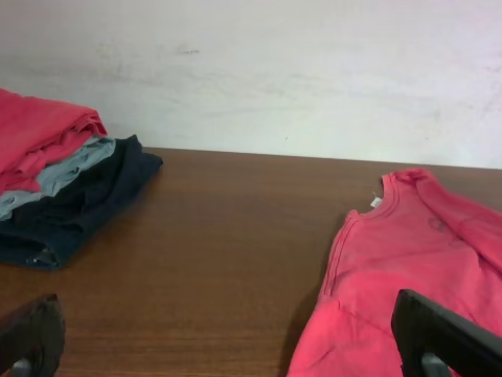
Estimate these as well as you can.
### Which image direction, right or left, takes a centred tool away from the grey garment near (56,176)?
right

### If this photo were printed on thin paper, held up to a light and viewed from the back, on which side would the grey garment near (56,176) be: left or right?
right

